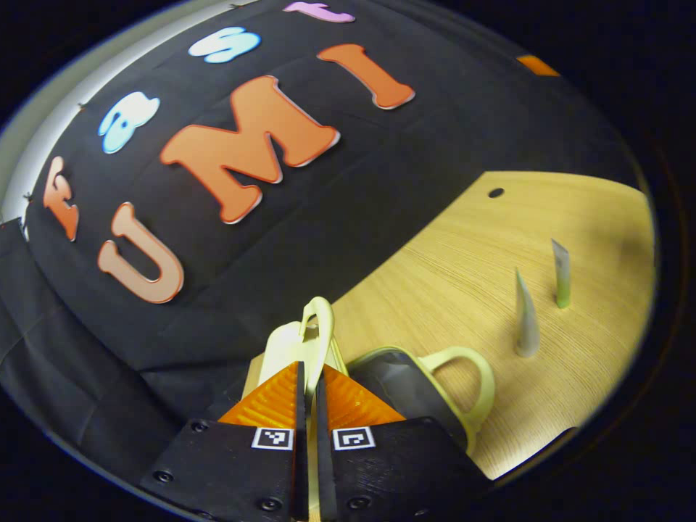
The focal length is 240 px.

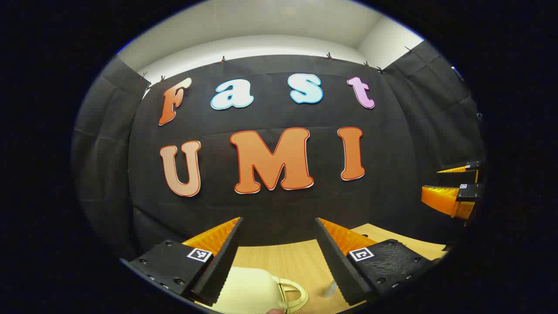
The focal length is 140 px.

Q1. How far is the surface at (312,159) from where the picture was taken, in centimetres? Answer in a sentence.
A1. It's 57.0 cm away.

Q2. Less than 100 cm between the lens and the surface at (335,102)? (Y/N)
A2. Y.

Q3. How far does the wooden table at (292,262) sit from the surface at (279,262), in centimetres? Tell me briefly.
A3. approx 5.5 cm

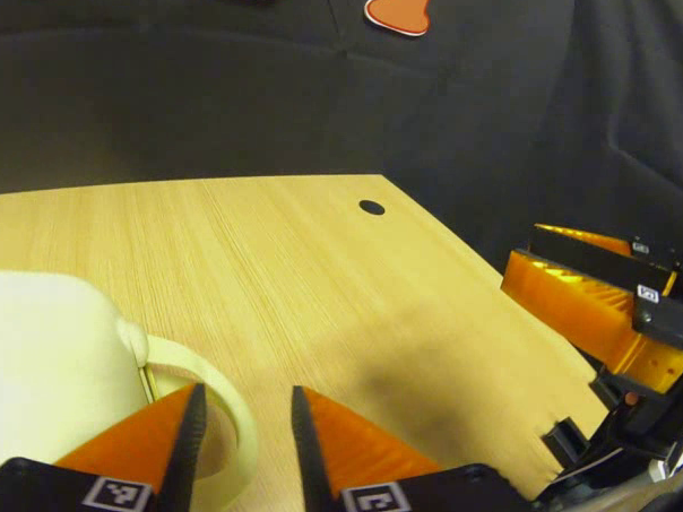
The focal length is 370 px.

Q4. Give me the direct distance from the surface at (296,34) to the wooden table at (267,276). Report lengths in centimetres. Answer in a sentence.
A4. They're about 42.8 cm apart.

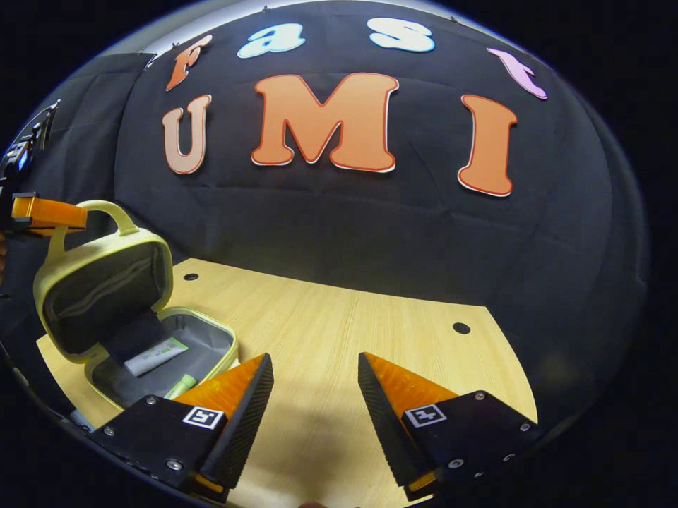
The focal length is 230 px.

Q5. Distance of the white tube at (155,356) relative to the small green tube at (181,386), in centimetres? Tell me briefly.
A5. Around 9.4 cm.

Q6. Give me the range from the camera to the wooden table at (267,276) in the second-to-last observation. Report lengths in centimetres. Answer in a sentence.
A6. The wooden table at (267,276) in the second-to-last observation sits about 49.2 cm away.

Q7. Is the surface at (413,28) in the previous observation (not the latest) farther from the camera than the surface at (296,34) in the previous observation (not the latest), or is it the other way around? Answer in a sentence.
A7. That's the surface at (413,28) in the previous observation (not the latest).

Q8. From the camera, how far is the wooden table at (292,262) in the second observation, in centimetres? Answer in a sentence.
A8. It's about 40.0 cm away.

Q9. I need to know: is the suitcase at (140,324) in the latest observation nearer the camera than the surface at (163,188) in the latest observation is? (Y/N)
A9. Y.

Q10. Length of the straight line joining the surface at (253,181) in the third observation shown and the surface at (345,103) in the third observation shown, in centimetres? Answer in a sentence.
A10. That's roughly 24.7 cm.

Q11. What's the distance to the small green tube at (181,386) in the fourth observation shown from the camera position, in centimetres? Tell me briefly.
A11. Roughly 22.8 cm.

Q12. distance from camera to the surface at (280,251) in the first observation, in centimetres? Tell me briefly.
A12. About 56.5 cm.

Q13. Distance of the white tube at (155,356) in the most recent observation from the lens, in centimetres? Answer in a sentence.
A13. It's 26.6 cm away.

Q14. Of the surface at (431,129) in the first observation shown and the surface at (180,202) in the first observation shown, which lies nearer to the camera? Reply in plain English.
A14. Going with the surface at (180,202) in the first observation shown.

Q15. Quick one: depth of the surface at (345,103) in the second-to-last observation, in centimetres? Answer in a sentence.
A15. It's about 61.1 cm away.

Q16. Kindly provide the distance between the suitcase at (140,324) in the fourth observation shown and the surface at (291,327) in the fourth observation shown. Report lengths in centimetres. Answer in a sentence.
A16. My estimate is 32.3 cm.

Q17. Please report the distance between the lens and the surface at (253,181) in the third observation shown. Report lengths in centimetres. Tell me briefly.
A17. Maybe 66.2 cm.

